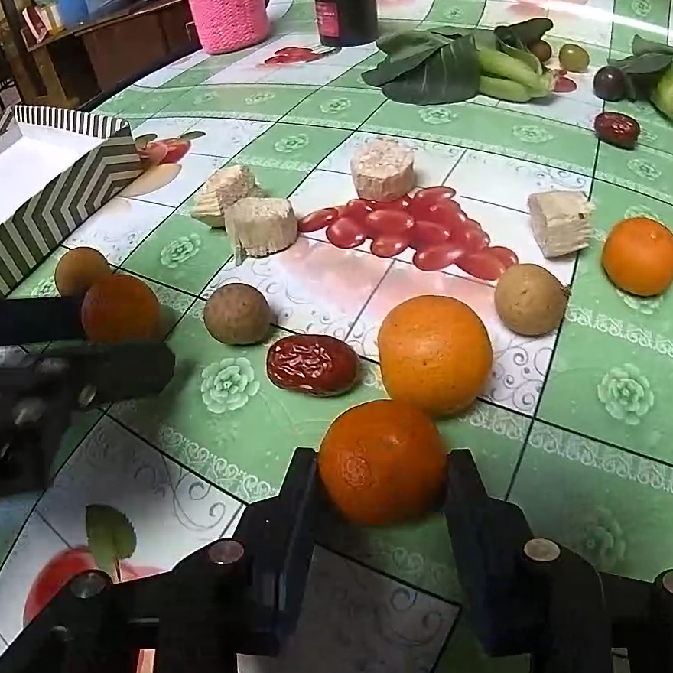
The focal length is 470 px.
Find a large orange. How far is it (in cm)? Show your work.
Position in the image: (382, 458)
Edges: (318, 462), (445, 462)
Span in pixels = 445 - 318 = 127 px
True span ≈ 3.0 cm
Depth = focal length * true span / span in pixels = 470 * 3.0 / 127 = 11.1 cm
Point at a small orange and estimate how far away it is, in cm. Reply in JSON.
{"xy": [641, 255], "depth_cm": 14.9}
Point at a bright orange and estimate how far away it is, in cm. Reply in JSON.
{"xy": [118, 307], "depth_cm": 14.9}
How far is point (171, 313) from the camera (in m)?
0.178
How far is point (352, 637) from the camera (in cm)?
10.2
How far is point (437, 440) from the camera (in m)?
0.113
